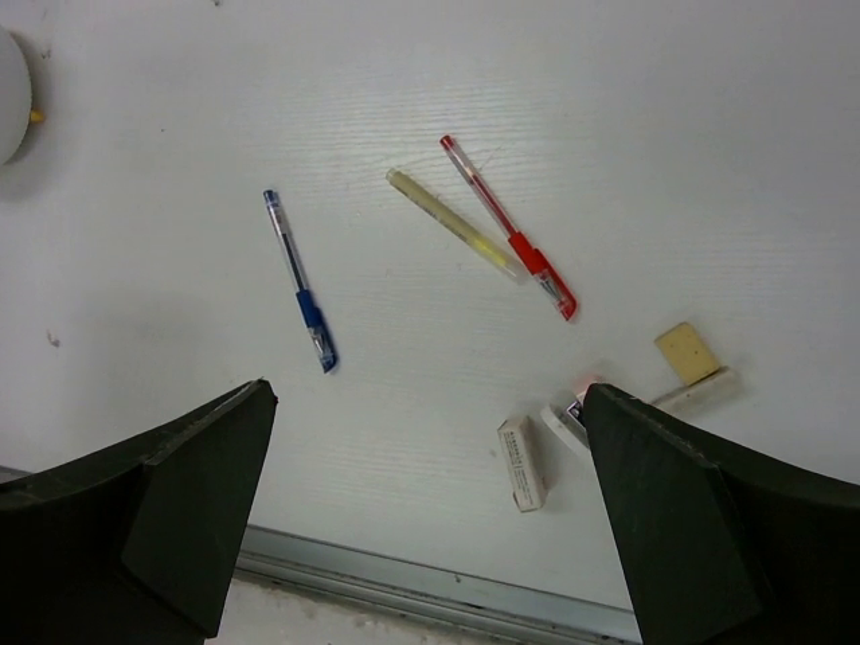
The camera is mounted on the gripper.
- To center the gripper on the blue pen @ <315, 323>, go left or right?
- Left.
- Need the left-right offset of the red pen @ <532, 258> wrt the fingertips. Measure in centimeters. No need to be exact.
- 7 centimeters to the right.
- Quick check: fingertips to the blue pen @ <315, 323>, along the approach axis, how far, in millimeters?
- Roughly 179 millimeters.
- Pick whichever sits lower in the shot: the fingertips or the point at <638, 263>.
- The fingertips.
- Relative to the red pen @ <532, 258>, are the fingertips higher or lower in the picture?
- Lower.
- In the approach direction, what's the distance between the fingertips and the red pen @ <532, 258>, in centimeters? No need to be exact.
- Roughly 17 centimeters.
